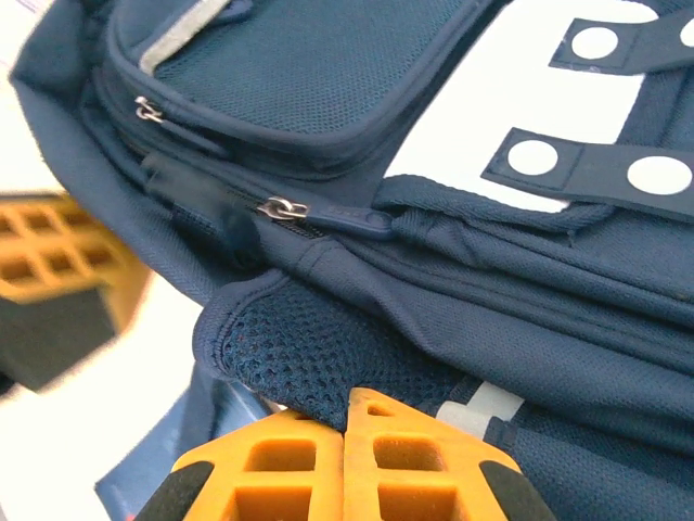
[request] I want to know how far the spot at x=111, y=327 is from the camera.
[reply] 0.153 meters
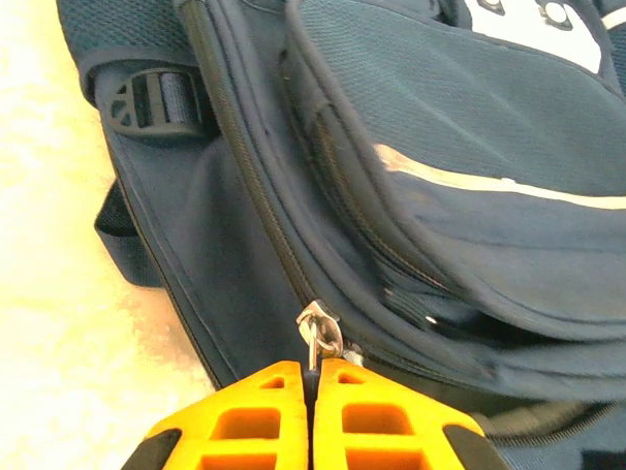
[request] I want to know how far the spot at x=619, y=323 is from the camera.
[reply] 0.105 meters
